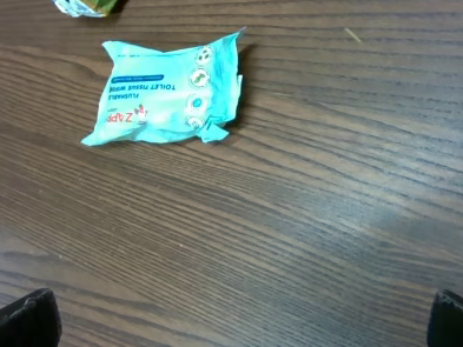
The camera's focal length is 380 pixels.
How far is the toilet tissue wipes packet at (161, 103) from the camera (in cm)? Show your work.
Real span ≈ 6.3 cm
Opposite edges: (160, 52), (163, 143)
Apparent span = √((163 - 160)² + (143 - 52)²) = 91 px
Depth = focal length × real span / apparent span = 380 × 6.3 / 91 = 26.3 cm
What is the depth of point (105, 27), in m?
0.316
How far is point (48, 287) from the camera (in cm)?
30.8
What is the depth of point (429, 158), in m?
0.218
